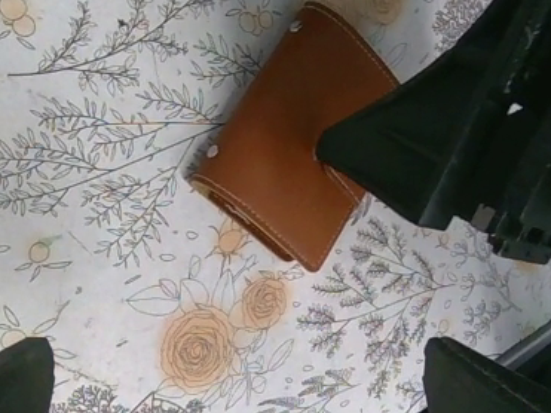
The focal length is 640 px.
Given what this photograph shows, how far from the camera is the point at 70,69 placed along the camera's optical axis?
25.6 centimetres

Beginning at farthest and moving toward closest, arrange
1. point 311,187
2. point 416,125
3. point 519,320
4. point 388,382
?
point 519,320
point 388,382
point 311,187
point 416,125

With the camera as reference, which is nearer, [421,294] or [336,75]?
[336,75]

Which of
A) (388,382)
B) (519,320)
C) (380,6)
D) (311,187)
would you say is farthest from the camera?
(519,320)

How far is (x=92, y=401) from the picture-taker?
26.9cm

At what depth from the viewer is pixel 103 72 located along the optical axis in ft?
0.87

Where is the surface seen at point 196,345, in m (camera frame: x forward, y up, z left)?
(0.297, -0.066, 0.037)

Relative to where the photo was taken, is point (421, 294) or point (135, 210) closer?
point (135, 210)

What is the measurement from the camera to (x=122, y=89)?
0.27 metres

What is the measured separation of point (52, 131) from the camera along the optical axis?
25.3 cm

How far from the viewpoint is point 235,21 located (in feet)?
0.98

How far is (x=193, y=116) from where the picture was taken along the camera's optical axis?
0.949ft

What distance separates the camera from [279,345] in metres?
0.33

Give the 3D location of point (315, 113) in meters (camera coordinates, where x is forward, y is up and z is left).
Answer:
(0.302, 0.042, -0.018)

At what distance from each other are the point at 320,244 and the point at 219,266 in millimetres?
49

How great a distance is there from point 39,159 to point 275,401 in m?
0.17

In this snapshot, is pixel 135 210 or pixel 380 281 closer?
pixel 135 210

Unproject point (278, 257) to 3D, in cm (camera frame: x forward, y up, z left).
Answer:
(31.8, -2.6, -0.1)

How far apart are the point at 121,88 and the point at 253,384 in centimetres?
15.6

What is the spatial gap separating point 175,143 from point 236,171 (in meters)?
0.03

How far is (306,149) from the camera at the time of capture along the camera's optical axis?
299 millimetres

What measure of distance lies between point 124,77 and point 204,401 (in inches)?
6.06

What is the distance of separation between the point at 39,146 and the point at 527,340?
358 millimetres
